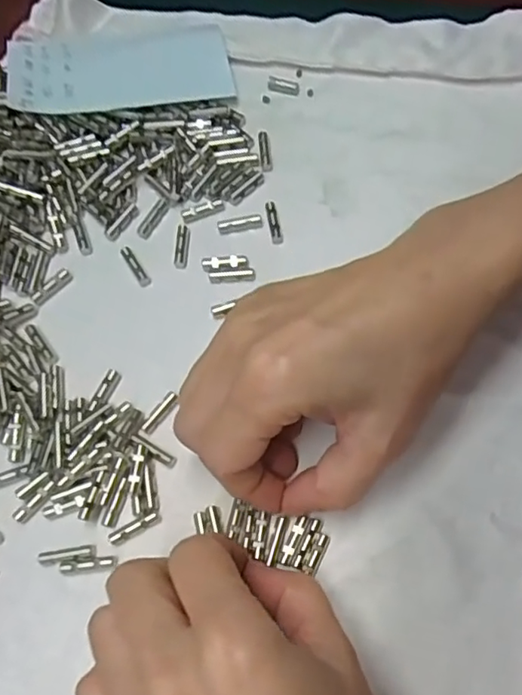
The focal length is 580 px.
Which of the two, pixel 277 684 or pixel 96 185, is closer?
pixel 277 684

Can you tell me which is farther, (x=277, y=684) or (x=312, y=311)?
(x=312, y=311)

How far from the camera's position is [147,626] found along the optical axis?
0.514 feet

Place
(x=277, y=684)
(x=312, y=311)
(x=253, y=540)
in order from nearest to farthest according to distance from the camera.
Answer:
(x=277, y=684), (x=312, y=311), (x=253, y=540)

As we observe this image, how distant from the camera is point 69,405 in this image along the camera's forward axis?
0.249m

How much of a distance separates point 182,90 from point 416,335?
0.671 feet

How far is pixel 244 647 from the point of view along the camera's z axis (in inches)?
5.52

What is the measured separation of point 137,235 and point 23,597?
0.164m

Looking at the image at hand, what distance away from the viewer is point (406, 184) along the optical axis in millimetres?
290

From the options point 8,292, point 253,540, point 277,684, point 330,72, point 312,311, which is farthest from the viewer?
point 330,72

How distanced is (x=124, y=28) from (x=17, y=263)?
14.7 centimetres

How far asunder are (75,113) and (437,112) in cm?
17.5

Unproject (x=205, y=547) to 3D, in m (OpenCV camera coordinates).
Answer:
(-0.016, 0.062, 0.170)

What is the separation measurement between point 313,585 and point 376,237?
0.528 feet

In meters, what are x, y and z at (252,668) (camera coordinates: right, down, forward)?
(-0.002, 0.084, 0.137)

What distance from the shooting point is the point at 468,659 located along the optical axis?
182mm

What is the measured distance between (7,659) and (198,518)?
0.085m

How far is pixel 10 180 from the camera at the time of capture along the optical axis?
0.300 meters

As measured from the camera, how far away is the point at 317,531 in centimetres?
21.0

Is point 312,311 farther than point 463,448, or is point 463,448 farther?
point 463,448

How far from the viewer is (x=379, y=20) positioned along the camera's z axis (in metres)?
0.336

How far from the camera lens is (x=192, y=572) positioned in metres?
0.163

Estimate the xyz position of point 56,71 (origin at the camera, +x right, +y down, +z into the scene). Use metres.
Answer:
(-0.096, -0.128, 0.330)
